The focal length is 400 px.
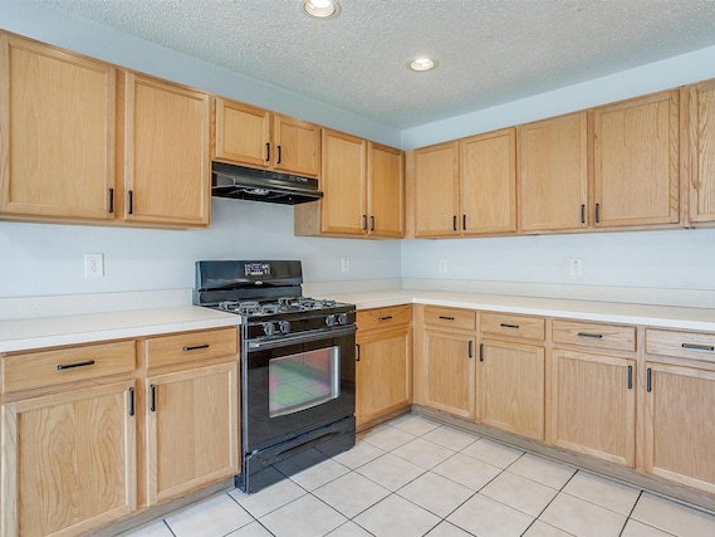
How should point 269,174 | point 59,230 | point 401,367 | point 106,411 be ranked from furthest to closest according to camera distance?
point 401,367
point 269,174
point 59,230
point 106,411

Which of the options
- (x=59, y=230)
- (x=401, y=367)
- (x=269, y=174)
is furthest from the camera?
(x=401, y=367)

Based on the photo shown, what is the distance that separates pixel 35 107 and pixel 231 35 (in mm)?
1014

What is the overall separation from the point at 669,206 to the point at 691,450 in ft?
4.14

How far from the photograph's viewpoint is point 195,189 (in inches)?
90.0

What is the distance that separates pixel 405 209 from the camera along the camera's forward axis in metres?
3.55

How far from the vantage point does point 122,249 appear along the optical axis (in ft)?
7.53

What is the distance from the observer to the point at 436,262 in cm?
371

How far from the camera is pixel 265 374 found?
2.20 m

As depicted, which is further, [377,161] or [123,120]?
[377,161]

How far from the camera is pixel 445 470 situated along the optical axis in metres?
2.34

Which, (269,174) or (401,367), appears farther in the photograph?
(401,367)

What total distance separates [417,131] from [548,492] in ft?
10.1

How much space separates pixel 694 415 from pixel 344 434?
1.88 meters

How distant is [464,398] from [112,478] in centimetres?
209

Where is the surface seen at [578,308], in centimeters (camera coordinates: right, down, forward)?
(131, 24, 234)

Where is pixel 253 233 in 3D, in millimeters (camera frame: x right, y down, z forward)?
(-722, -246, 2852)

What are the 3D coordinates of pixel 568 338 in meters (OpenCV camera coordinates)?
(1.23, 0.41, 2.31)

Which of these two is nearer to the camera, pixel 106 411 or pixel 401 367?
pixel 106 411

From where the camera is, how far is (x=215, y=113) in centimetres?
234

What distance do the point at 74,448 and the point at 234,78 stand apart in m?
2.28

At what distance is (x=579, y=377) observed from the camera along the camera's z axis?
7.48 ft

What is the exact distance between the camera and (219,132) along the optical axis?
7.73 feet
